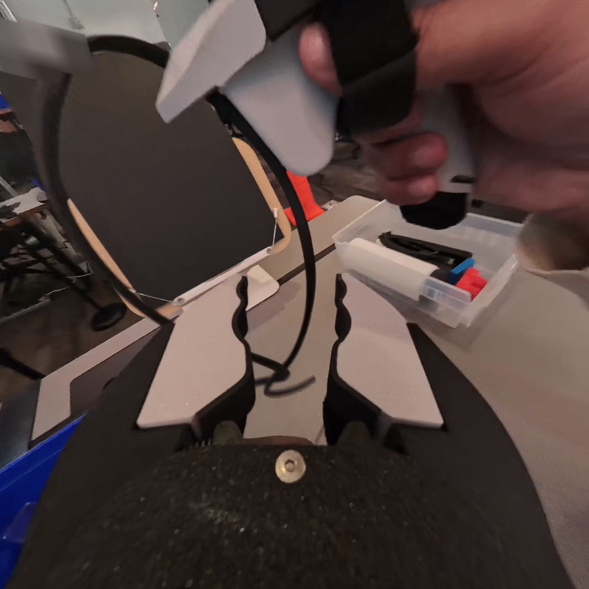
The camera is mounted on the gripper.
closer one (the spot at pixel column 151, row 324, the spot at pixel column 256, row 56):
the spot at pixel column 256, row 56
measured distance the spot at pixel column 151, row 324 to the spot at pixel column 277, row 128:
634 millimeters
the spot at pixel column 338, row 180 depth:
2615 millimeters
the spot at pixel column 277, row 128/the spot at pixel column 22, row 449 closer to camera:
the spot at pixel column 277, row 128
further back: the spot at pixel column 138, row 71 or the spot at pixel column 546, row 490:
the spot at pixel column 138, row 71
